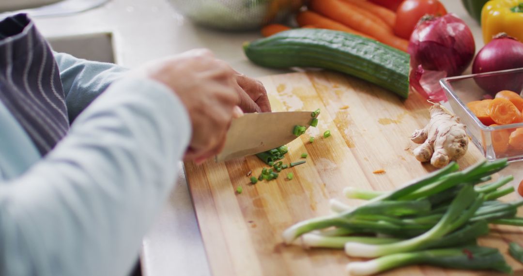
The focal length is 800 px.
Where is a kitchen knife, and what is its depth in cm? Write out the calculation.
Pixel: (261, 132)
Edge pixels: (216, 155), (312, 112)
Span in pixels = sqrt((312 - 216)^2 + (155 - 112)^2) = 105 px
Physical span: about 12.6 cm
Distance = focal length * physical span / span in pixels = 800 * 12.6 / 105 = 96.0 cm
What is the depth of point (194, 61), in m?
0.784
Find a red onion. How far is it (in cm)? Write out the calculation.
Pixel: (438, 53)
Edge pixels: (422, 94), (454, 14)
Span in pixels = sqrt((454 - 422)^2 + (94 - 14)^2) = 86 px
Physical span: about 12.2 cm
Distance = focal length * physical span / span in pixels = 800 * 12.2 / 86 = 113.5 cm
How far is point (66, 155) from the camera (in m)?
0.681
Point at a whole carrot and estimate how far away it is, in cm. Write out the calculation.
Pixel: (324, 23)
Edge pixels: (296, 15), (373, 38)
Span in pixels = sqrt((373 - 296)^2 + (38 - 15)^2) = 80 px
Physical span: about 13.2 cm
Distance = focal length * physical span / span in pixels = 800 * 13.2 / 80 = 132.0 cm
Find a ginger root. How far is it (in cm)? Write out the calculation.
Pixel: (440, 138)
Edge pixels: (431, 163), (450, 113)
Span in pixels = sqrt((450 - 431)^2 + (163 - 113)^2) = 53 px
Physical span: about 6.6 cm
Distance = focal length * physical span / span in pixels = 800 * 6.6 / 53 = 99.6 cm
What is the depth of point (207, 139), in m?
0.772
